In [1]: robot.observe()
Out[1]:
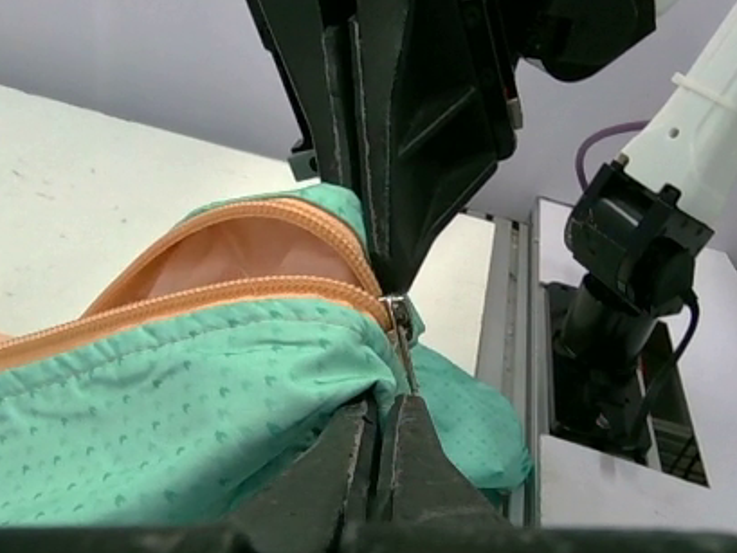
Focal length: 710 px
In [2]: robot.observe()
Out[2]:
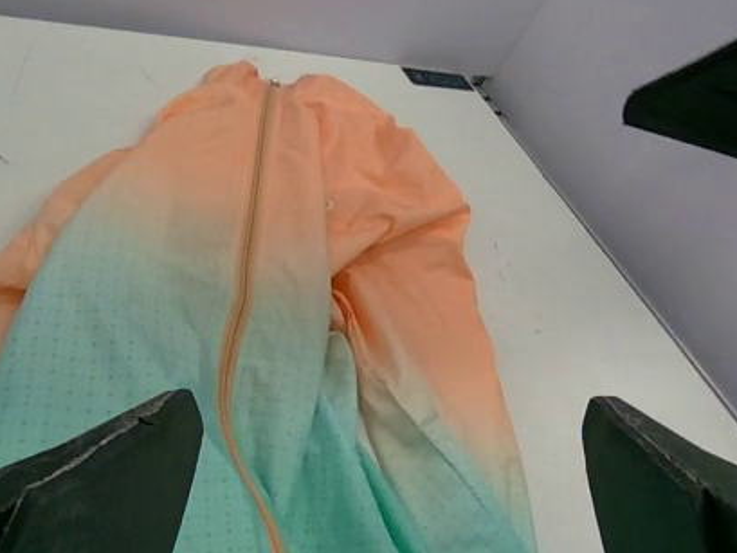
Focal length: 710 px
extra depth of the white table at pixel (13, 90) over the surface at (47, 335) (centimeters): 18
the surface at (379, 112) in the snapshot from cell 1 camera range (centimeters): 18
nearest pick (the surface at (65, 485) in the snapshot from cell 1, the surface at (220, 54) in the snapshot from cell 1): surface at (65, 485) in the snapshot from cell 1
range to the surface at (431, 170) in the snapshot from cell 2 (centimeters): 64
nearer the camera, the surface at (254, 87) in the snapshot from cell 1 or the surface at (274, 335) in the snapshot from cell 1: surface at (274, 335) in the snapshot from cell 1
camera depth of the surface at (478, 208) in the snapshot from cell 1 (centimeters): 81
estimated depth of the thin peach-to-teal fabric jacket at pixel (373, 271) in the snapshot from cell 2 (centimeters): 58
